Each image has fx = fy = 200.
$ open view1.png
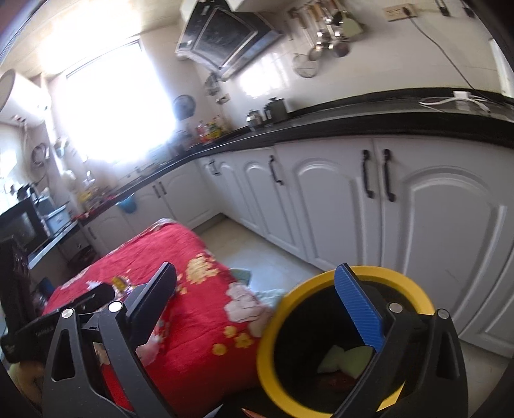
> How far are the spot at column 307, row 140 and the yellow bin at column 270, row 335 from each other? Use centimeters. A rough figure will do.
50 cm
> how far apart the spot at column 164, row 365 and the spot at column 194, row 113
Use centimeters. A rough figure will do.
242 cm
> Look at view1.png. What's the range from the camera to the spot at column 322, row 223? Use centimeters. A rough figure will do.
69 cm
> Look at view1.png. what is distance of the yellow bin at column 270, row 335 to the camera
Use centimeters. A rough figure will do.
26 cm
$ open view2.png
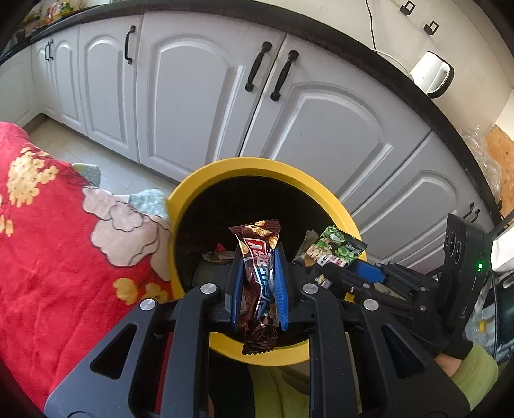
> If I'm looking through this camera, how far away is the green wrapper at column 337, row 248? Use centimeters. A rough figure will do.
19 cm
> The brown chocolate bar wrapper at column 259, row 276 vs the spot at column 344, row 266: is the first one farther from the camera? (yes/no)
no
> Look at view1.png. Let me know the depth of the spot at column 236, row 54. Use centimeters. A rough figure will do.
114 cm
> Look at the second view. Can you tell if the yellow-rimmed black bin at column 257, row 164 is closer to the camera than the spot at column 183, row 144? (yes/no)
yes
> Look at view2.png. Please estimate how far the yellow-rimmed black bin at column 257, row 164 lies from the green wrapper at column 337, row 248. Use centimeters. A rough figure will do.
16 cm
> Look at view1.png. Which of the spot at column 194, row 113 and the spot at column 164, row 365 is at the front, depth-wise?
the spot at column 164, row 365
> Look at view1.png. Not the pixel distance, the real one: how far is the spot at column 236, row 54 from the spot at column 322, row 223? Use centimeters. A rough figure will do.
137 cm
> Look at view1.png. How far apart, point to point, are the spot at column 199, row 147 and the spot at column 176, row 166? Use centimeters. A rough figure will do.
35 cm
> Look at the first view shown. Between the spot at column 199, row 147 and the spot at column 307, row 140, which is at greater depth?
the spot at column 199, row 147
